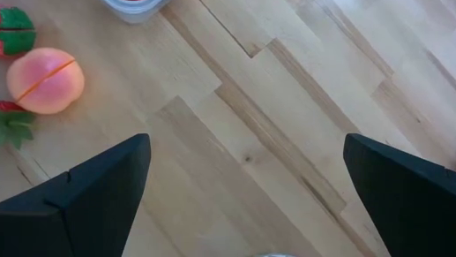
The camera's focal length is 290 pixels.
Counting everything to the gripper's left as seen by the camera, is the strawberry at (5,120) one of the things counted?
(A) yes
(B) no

A

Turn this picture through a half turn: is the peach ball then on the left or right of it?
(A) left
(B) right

B

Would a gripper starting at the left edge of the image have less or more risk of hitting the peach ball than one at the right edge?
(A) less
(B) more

B

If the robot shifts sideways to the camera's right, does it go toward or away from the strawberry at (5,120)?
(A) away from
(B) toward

A

